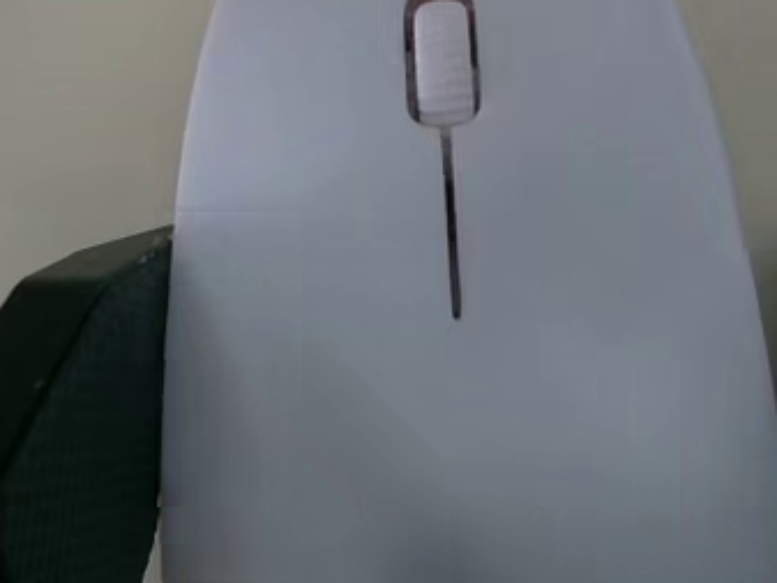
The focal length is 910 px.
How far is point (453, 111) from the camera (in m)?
0.091
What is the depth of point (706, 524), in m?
0.074
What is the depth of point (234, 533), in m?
0.076
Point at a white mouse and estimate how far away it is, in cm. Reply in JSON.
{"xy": [478, 487], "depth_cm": 7.5}
